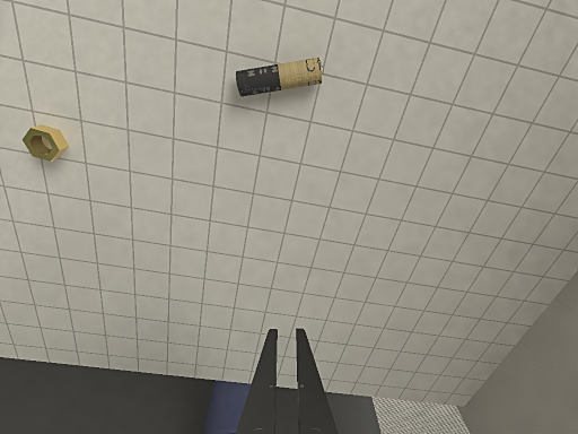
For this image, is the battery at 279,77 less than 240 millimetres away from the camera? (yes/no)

yes

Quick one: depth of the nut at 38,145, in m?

0.199 metres

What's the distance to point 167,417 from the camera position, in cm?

52.1 centimetres

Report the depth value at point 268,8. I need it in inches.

6.7 inches

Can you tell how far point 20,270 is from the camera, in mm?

253 millimetres

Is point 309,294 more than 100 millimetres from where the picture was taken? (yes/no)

yes

